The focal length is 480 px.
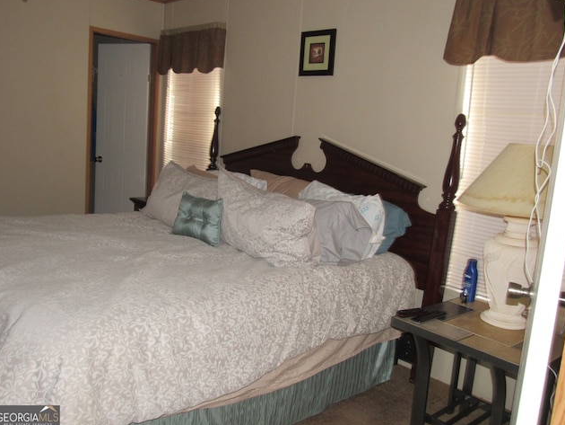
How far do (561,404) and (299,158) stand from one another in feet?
8.43

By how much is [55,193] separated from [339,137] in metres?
2.49

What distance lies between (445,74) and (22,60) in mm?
3116

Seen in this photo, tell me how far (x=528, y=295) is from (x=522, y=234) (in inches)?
38.9

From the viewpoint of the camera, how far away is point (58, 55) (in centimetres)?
384

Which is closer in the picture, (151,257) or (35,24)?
(151,257)

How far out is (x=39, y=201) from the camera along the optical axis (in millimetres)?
3916

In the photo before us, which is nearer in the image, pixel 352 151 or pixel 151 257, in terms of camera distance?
pixel 151 257

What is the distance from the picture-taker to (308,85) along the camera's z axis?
10.4ft

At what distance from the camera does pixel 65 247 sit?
2.22 metres

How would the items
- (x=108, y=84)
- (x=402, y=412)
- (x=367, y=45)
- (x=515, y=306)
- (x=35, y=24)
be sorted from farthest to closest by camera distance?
(x=108, y=84) → (x=35, y=24) → (x=367, y=45) → (x=402, y=412) → (x=515, y=306)

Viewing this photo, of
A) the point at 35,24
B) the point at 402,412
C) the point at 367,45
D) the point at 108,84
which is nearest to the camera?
the point at 402,412

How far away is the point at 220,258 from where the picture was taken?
225 cm

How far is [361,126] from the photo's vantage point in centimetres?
286

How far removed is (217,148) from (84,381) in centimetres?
264

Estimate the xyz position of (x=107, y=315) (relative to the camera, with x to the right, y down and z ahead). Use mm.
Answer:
(-547, 322, 1496)

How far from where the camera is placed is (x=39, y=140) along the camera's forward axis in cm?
385

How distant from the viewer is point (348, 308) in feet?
7.05

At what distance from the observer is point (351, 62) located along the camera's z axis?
2904 millimetres

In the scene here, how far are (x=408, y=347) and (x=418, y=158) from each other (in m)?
1.04

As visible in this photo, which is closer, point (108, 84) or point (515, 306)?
point (515, 306)

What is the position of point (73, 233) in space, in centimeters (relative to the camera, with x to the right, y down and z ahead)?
(-108, 11, 248)

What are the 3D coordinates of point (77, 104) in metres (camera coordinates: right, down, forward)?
(-1.71, -0.90, 4.00)
